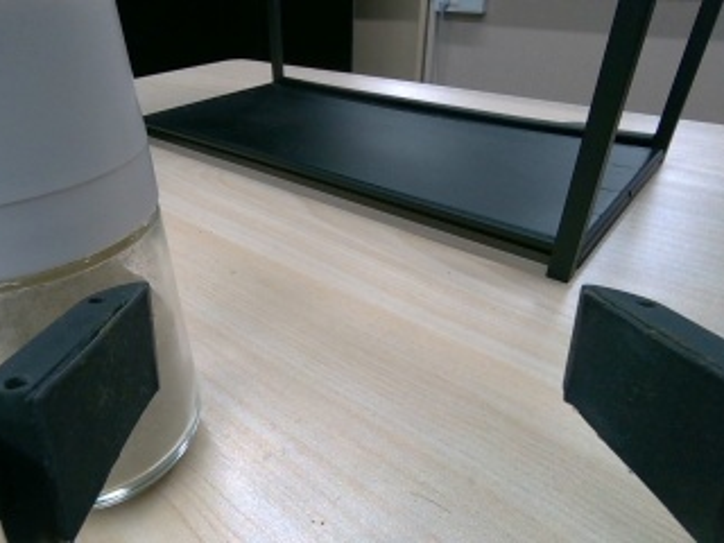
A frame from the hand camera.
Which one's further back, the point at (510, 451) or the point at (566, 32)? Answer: The point at (566, 32).
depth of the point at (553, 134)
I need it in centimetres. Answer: 34.9 centimetres.
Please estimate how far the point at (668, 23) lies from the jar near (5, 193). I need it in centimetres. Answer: 145.9 centimetres.
